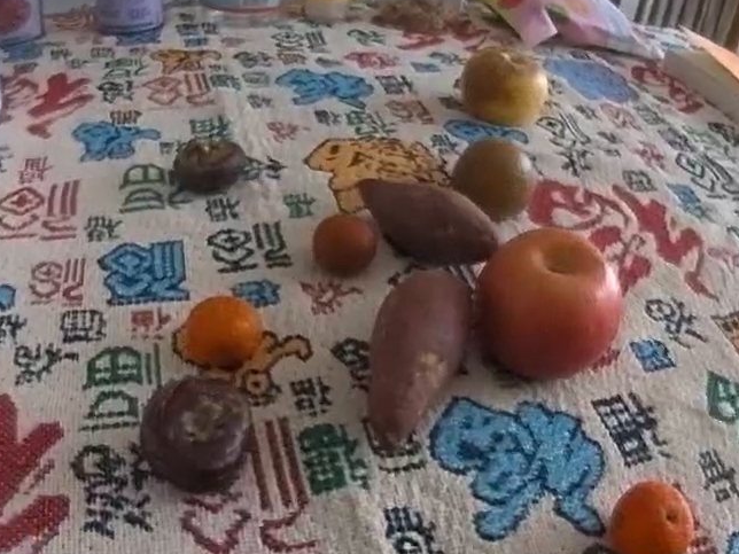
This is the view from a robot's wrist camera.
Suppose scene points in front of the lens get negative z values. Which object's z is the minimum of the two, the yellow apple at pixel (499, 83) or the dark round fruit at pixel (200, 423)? the yellow apple
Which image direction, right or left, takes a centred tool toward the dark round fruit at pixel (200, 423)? left
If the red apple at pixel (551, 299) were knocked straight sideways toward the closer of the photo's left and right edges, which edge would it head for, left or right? right
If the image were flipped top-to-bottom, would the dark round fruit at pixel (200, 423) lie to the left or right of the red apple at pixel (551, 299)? left
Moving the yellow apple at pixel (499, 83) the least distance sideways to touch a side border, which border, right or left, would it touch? right
